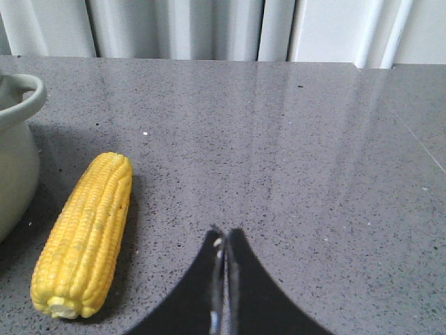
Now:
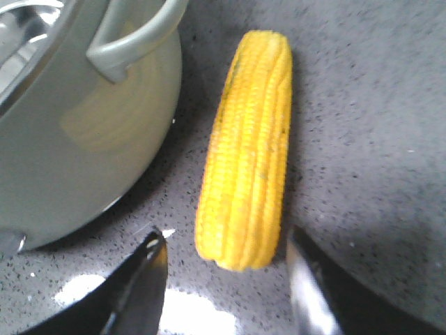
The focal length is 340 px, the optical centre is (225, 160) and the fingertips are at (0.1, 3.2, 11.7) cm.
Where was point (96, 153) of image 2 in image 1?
out of view
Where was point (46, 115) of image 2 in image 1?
out of view
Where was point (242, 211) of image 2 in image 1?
[77, 248]
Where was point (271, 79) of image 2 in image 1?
[113, 175]
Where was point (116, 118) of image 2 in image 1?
out of view
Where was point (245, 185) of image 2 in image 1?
[83, 233]
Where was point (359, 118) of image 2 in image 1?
[182, 210]
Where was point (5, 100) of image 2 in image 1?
out of view
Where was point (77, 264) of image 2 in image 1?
out of view
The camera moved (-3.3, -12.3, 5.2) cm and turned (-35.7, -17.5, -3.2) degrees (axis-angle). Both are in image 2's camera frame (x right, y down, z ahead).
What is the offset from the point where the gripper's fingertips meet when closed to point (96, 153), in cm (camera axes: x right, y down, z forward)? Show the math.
Match in image 1: out of view, so can't triangulate
Depth by eye ~ 18.0 cm
Right of the camera = (x - centre x) * depth / focal length = (96 - 225) * 18.0 / 340 = -6.8 cm
Down from the camera = (y - centre y) * depth / focal length = (153 - 160) * 18.0 / 340 = -0.4 cm
Offset = (right, down, depth) - fingertips = (-6.8, -0.4, 18.0) - (0.1, 3.2, 11.7) = (-6.9, -3.6, 6.3) cm
Between the fingers? no
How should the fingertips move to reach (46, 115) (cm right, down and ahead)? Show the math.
Match in image 1: out of view, so can't triangulate
Depth by eye ~ 14.3 cm
Right of the camera = (x - centre x) * depth / focal length = (46 - 225) * 14.3 / 340 = -7.5 cm
Down from the camera = (y - centre y) * depth / focal length = (115 - 160) * 14.3 / 340 = -1.9 cm
Offset = (right, down, depth) - fingertips = (-7.5, -1.9, 14.3) - (0.1, 3.2, 11.7) = (-7.6, -5.1, 2.6) cm
Between the fingers? no
